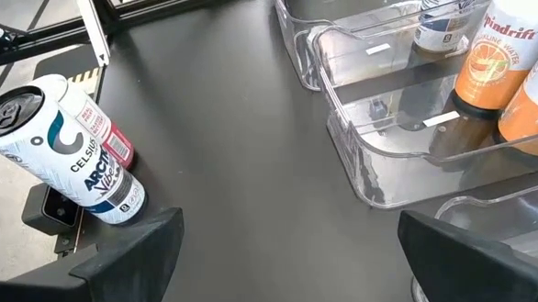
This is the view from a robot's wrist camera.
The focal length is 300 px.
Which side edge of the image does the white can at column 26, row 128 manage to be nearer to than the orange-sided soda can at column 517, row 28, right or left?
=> Left
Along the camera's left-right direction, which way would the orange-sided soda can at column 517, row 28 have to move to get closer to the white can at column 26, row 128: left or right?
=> Left
